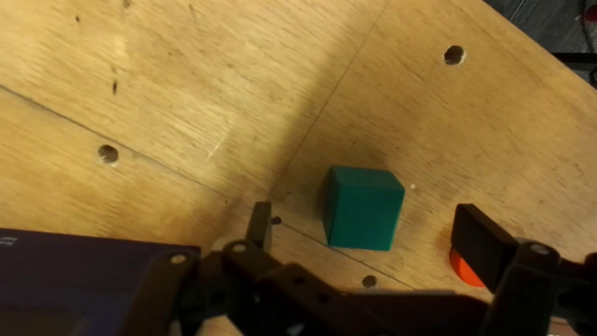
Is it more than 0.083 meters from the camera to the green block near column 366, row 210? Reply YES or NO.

YES.

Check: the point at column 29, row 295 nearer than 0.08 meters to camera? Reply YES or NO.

NO.

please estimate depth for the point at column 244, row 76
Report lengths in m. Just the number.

0.158

